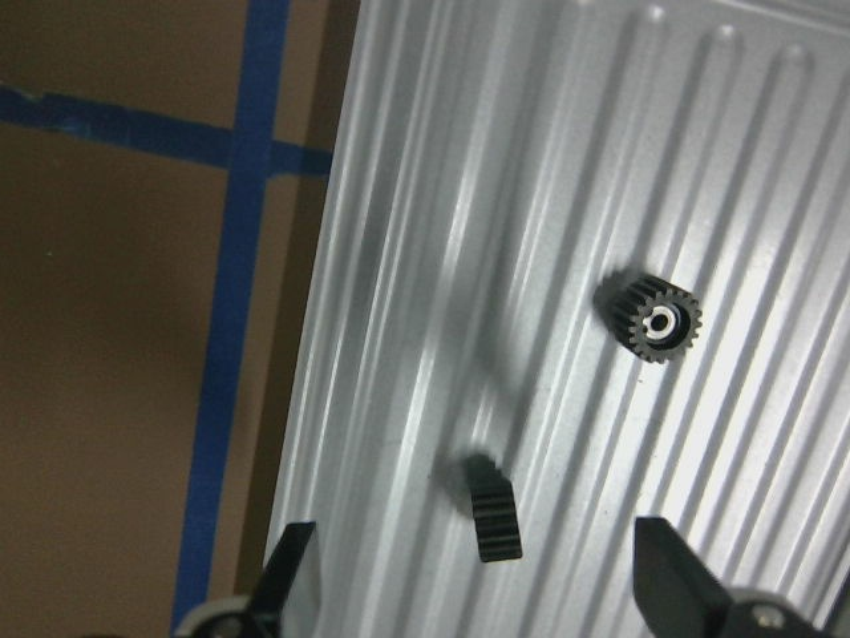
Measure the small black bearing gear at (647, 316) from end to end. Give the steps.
Actual span ≈ 2.3 cm
Opposite edges: (614, 299), (692, 339)
Apparent span = √((692 − 614)² + (339 − 299)²) = 88 px
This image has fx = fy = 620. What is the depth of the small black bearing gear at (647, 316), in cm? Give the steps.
Distance = focal length × actual span / apparent span = 620 × 2.3 / 88 = 16.2 cm
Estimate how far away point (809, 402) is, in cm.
18.4
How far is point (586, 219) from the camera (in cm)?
16.6
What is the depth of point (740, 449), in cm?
18.7
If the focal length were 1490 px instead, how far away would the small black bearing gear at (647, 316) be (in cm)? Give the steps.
Distance = focal length × actual span / apparent span = 1490 × 2.3 / 88 = 38.9 cm
